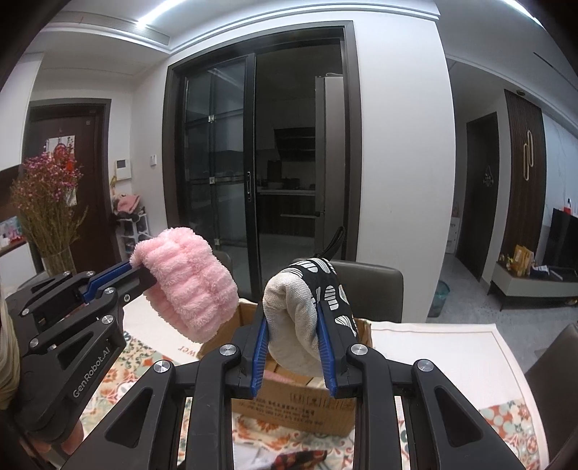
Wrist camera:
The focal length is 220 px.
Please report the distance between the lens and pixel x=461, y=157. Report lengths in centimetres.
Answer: Around 246.2 centimetres.
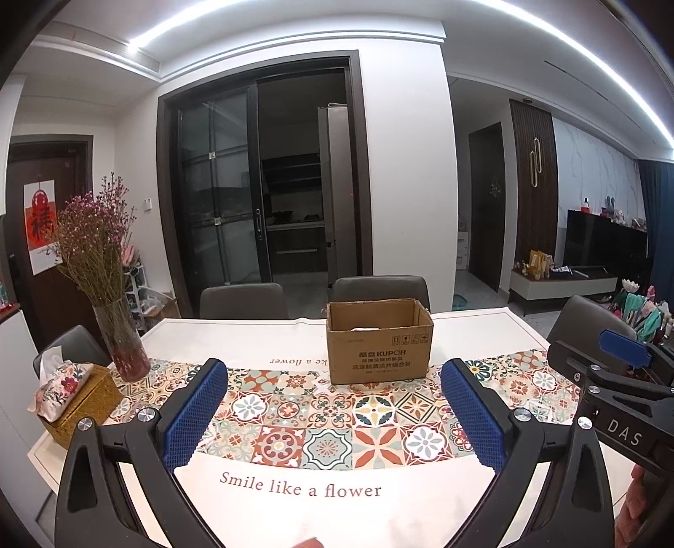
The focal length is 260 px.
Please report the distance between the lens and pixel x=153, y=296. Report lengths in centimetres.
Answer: Around 168.9 centimetres.
